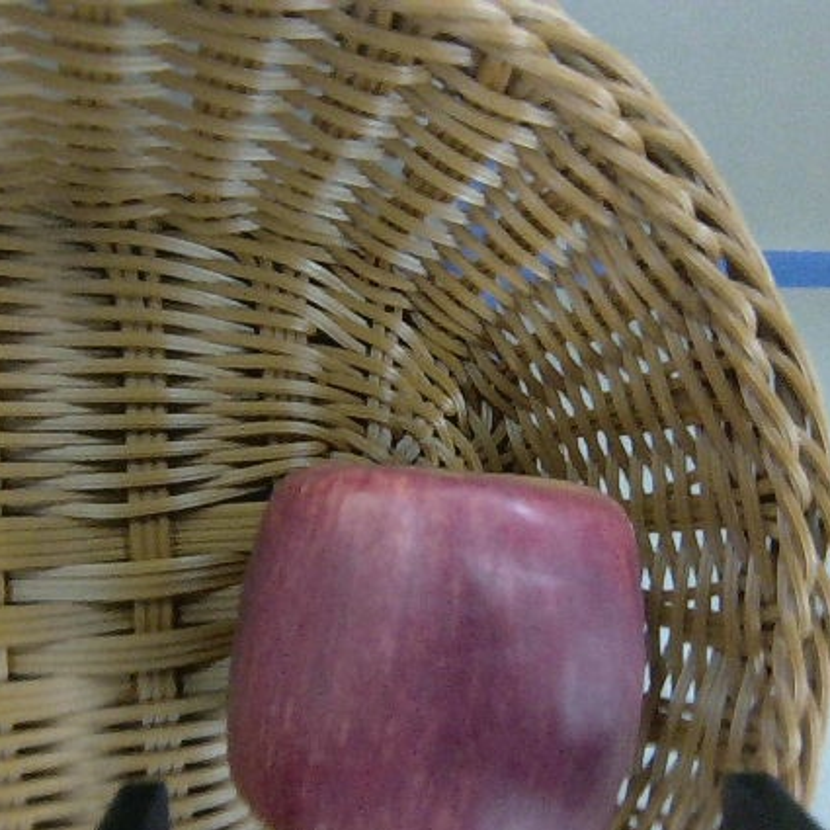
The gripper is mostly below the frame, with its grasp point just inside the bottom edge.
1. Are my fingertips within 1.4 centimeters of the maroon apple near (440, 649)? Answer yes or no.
no
